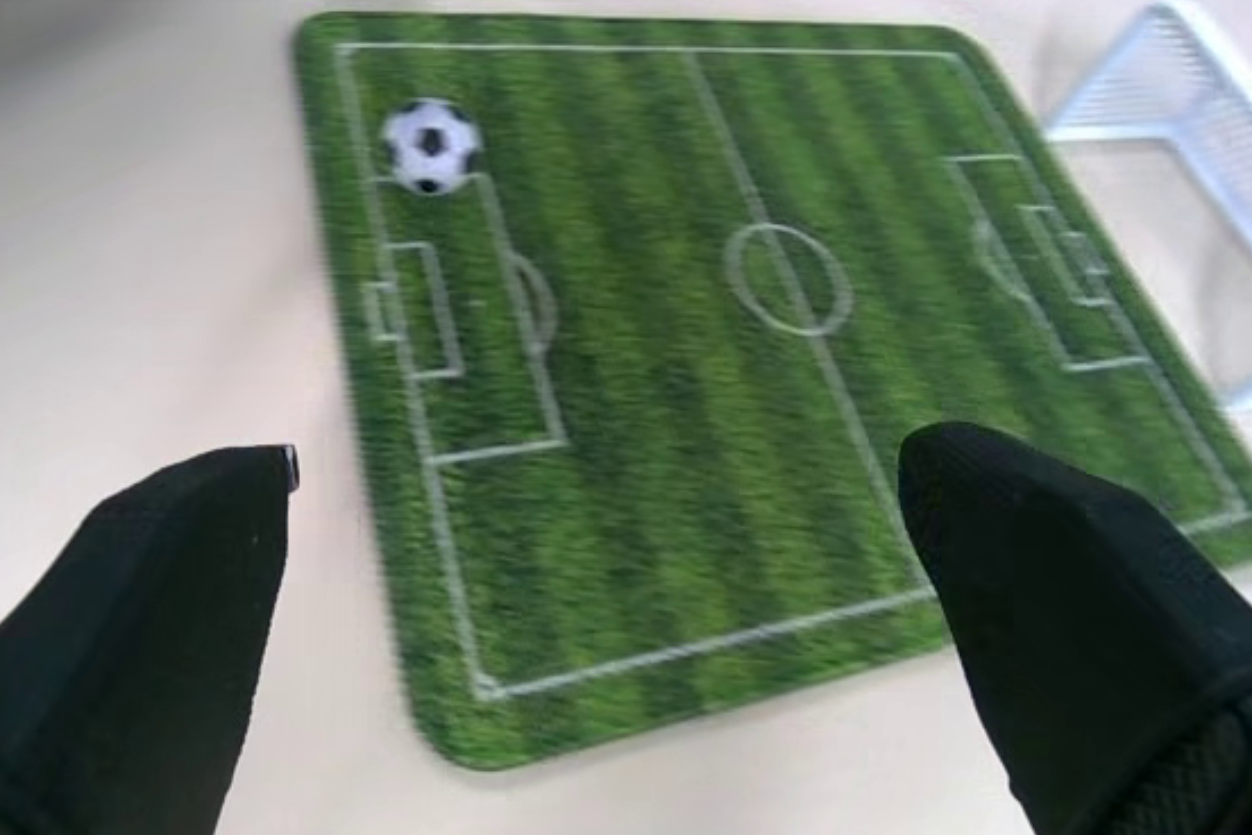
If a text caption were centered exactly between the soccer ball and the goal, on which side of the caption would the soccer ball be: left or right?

Left

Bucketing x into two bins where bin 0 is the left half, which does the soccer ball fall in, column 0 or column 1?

Column 0

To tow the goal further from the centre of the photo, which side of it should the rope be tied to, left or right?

Right

